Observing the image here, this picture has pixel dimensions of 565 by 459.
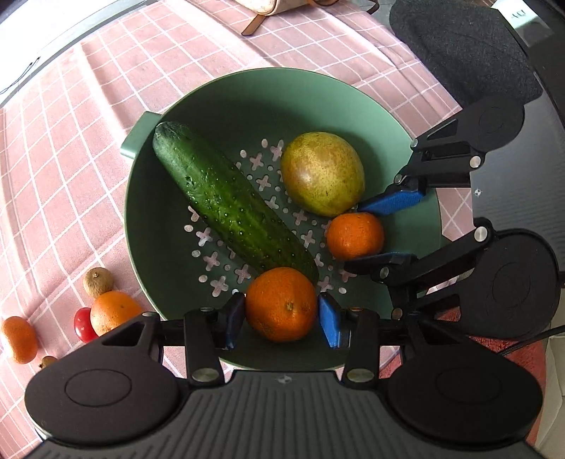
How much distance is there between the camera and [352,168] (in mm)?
170

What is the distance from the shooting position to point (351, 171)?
17.0 cm

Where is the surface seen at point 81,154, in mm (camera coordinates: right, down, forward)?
(-204, -82, 197)

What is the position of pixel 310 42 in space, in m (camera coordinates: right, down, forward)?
(0.035, -0.251, 0.274)

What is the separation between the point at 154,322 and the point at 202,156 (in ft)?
0.30

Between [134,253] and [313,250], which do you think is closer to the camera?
[134,253]

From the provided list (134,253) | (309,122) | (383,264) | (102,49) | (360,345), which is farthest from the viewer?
(102,49)

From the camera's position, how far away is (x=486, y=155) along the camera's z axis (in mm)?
97

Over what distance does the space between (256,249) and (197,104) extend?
10.2 cm

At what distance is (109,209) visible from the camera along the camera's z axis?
19.3 centimetres

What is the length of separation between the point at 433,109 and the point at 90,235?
422 mm

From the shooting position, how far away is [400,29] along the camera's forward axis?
0.946ft

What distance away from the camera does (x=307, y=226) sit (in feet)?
0.72

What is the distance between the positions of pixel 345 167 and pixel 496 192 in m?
0.10

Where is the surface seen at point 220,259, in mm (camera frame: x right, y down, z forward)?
(-50, 19, 203)

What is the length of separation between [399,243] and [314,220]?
0.245 feet

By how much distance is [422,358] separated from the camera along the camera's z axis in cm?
6.1

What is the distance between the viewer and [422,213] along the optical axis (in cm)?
16.5

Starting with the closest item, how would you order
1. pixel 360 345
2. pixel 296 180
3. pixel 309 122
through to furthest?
pixel 360 345 → pixel 296 180 → pixel 309 122

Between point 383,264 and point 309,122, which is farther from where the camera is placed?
point 309,122

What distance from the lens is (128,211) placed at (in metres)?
0.12

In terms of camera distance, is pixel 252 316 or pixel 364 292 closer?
pixel 252 316
